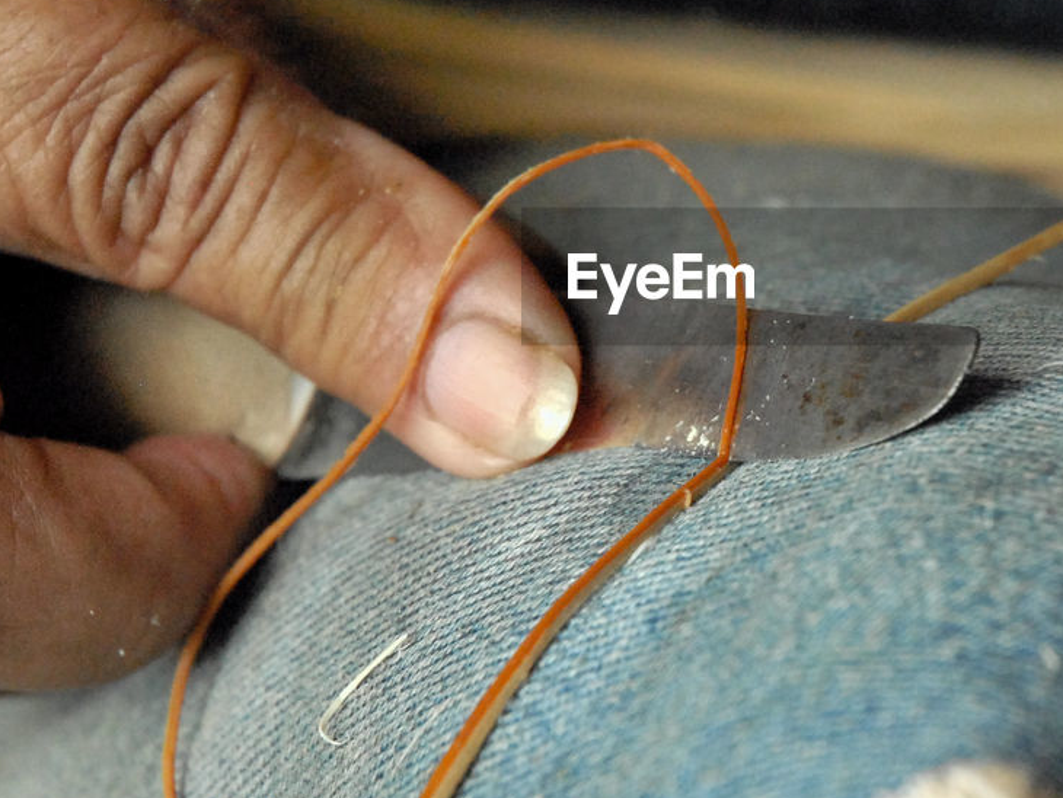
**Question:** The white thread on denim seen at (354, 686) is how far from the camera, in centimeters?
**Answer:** 14

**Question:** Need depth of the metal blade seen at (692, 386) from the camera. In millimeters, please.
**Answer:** 149

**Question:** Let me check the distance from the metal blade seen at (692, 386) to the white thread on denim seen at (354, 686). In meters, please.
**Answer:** 0.04

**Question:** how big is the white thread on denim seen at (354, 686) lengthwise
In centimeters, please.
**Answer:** 1

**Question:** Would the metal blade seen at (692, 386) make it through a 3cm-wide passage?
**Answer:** Yes.

